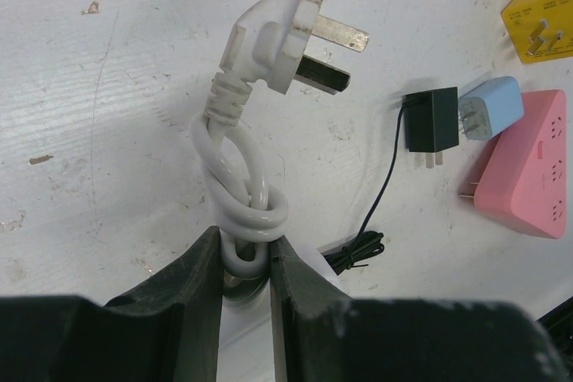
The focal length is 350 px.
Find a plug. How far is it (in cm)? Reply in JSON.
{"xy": [492, 105], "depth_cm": 28.9}
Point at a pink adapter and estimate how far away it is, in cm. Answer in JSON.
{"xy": [520, 192], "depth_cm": 29.0}
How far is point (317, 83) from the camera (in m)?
0.112
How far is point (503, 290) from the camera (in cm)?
38.4
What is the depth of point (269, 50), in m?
0.101
